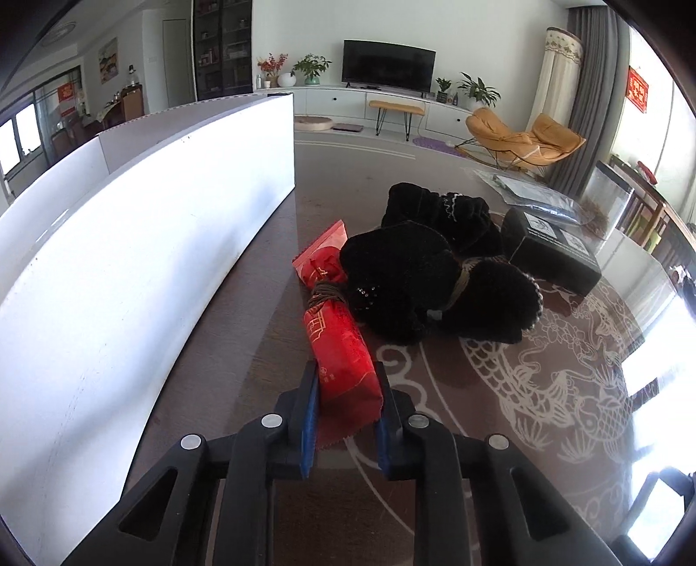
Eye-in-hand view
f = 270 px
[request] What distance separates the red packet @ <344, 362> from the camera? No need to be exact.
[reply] 4 inches
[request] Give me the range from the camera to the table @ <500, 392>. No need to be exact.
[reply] 5 inches
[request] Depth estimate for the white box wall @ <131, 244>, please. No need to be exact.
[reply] 3 inches
